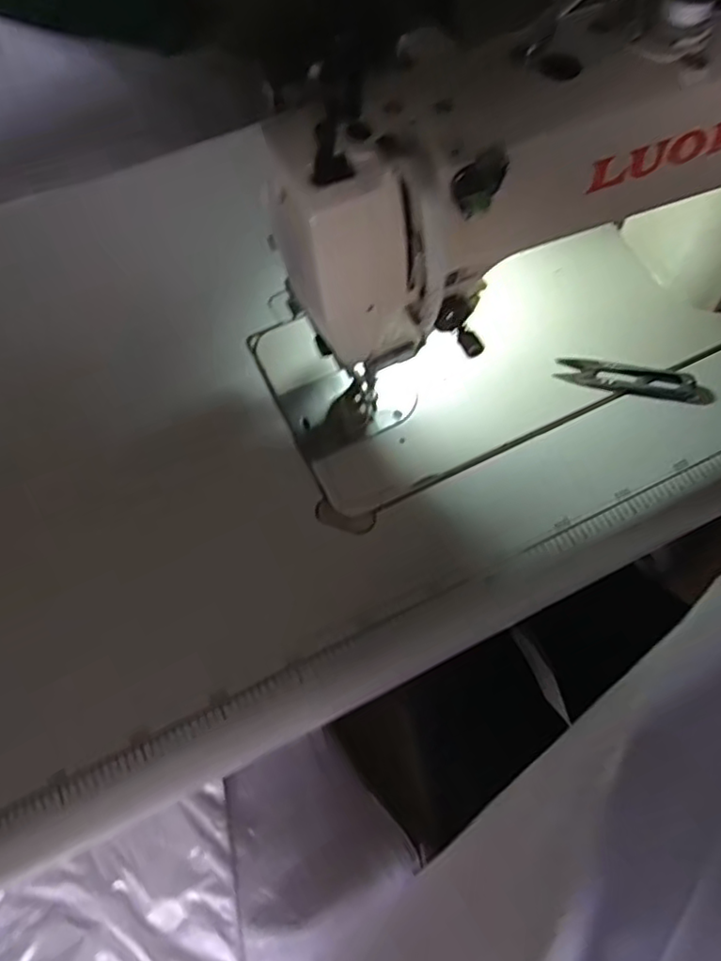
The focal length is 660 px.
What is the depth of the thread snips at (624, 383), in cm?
49.8
